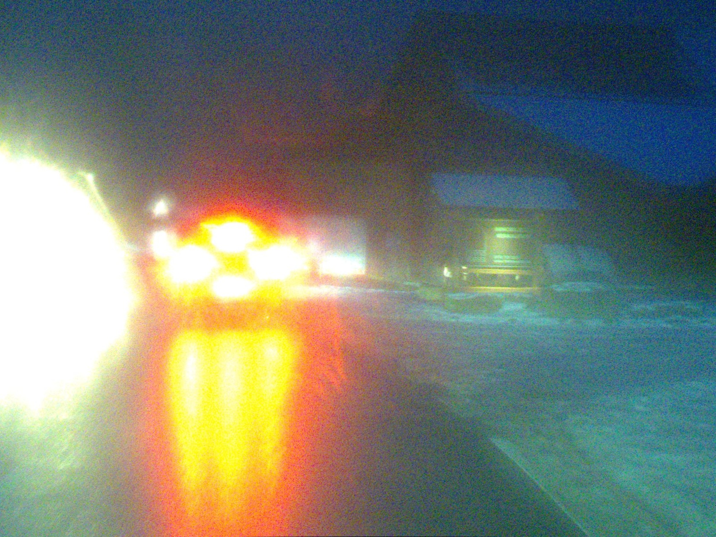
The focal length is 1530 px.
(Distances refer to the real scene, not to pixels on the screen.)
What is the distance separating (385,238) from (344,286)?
7.84 feet

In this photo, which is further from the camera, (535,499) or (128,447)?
(128,447)

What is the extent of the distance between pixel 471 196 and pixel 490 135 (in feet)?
50.8

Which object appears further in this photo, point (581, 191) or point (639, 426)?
point (581, 191)

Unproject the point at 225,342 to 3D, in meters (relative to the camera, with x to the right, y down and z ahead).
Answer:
(-2.22, 1.23, 25.67)

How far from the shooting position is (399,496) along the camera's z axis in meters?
9.00

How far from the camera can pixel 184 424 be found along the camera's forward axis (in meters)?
12.4

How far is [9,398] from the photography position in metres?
13.9

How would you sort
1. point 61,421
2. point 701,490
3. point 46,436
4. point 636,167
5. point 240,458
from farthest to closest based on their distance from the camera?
1. point 636,167
2. point 61,421
3. point 46,436
4. point 240,458
5. point 701,490

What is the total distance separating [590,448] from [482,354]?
9391 mm

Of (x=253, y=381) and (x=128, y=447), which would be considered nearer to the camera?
(x=128, y=447)

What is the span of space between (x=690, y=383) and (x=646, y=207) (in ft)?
68.1

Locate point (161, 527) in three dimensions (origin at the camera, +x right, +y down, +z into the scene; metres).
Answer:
(-1.04, 1.36, 8.14)

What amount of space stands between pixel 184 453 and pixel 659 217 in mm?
26396

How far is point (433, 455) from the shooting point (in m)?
10.6

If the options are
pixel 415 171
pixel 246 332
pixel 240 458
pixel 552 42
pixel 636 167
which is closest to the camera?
pixel 240 458

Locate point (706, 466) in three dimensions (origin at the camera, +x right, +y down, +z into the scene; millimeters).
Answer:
(2070, 1167, 9099)

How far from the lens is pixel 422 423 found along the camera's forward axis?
12.6 metres

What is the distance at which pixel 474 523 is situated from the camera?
26.6 ft

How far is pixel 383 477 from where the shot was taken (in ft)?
32.0

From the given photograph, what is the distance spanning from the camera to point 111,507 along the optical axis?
8.61 metres

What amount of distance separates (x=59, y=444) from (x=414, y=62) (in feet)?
137

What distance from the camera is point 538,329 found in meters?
24.0
